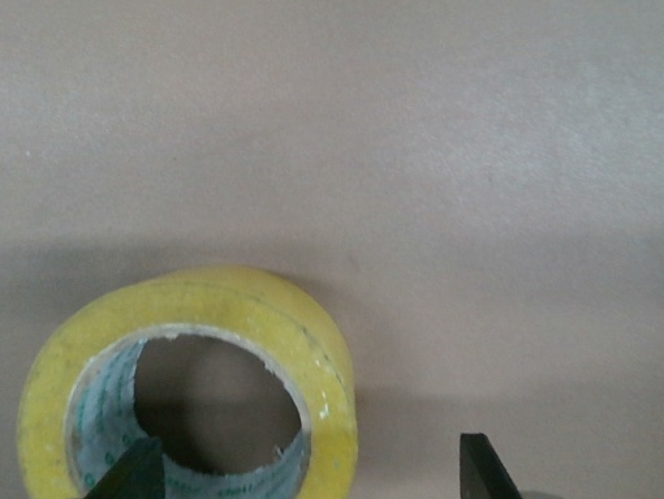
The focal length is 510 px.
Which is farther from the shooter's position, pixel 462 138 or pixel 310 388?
pixel 462 138

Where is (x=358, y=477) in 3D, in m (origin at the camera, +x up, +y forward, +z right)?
(-0.087, 0.189, 0.010)

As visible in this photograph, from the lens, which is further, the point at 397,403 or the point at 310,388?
the point at 397,403

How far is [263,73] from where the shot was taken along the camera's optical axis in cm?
17.9

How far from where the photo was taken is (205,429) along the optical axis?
19.3cm

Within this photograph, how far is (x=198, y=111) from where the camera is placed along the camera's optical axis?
180 millimetres

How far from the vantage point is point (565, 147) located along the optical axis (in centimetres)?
17.9

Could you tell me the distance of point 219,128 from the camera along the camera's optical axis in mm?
180

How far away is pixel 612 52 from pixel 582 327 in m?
0.099

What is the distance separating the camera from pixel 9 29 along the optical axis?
17.8 cm

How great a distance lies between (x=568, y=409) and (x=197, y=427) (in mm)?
141

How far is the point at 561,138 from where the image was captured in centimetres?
17.9

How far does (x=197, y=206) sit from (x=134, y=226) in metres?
0.024

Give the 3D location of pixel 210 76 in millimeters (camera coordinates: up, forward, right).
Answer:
(61, 179, -43)

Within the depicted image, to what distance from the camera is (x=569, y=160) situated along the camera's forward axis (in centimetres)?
17.9

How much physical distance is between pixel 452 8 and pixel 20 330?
19.5 cm

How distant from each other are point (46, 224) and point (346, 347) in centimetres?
11.6

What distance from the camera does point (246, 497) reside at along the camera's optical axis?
0.178 metres

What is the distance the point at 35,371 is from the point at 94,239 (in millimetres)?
52

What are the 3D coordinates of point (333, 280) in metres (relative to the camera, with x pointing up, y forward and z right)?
(-0.011, 0.183, 0.001)
